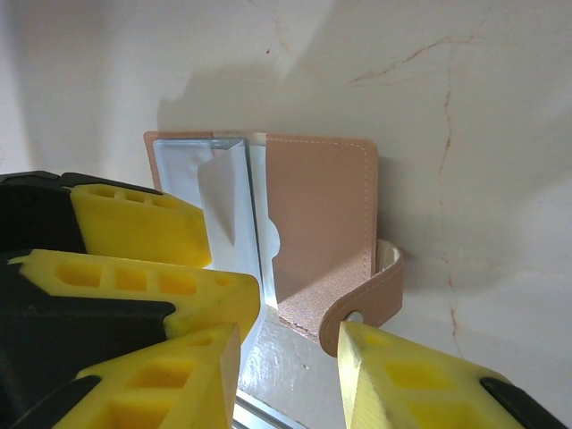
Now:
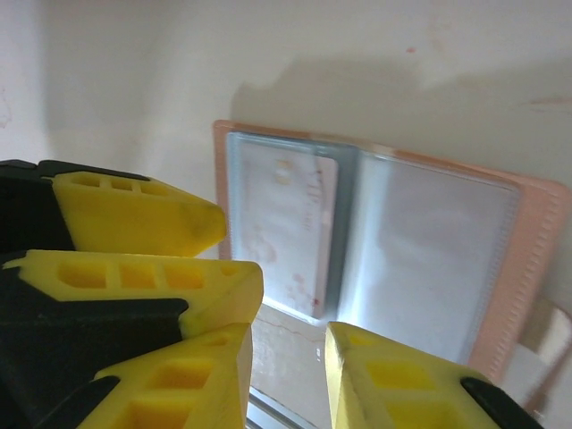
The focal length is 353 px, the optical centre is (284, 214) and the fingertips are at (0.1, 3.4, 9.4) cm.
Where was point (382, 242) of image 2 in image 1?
[271, 216]
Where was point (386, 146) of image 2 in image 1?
[263, 132]
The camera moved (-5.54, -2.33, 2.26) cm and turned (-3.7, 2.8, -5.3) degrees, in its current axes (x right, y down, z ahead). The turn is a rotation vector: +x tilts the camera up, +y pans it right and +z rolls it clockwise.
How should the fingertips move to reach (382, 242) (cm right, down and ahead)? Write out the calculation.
Match in image 1: (271, 216)
Lens distortion: small
Without the rotation = (271, 216) rotated by (3.7, -2.8, 5.3) degrees = (255, 191)
Shift in x = 255 - 382 = -127 px
Pixels from centre = 255 - 284 = -29 px
Depth = (focal length * move right - pixels from centre * move ahead) / shift = (353 * (-5.54) - (-29) * 2.26) / (-127) = (-1955.62 - (-65.54)) / (-127) = -1890.08 / (-127) = 14.9 cm
Right of the camera = (x - centre x) * depth / focal length = (382 - 284) * 14.9 / 353 = 4.1 cm
Down from the camera = (y - centre y) * depth / focal length = (242 - 214) * 14.9 / 353 = 1.2 cm
Offset = (right, down, depth) - fingertips = (4.1, 1.2, 14.9) - (0.1, 3.4, 9.4) = (4.0, -2.2, 5.5) cm
Between the fingers? no
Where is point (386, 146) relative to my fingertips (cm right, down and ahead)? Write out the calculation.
Match in image 1: (263, 132)
Lens distortion: small
Without the rotation = (263, 132) rotated by (3.7, -2.8, 5.3) degrees = (254, 105)
Shift in x = 254 - 386 = -132 px
Pixels from centre = 254 - 284 = -30 px
Depth = (focal length * move right - pixels from centre * move ahead) / shift = (353 * (-5.54) - (-30) * 2.26) / (-132) = (-1955.62 - (-67.8)) / (-132) = -1887.82 / (-132) = 14.3 cm
Right of the camera = (x - centre x) * depth / focal length = (386 - 284) * 14.3 / 353 = 4.1 cm
Down from the camera = (y - centre y) * depth / focal length = (146 - 214) * 14.3 / 353 = -2.8 cm
Offset = (right, down, depth) - fingertips = (4.1, -2.8, 14.3) - (0.1, 3.4, 9.4) = (4.0, -6.2, 4.9) cm
Between the fingers? no
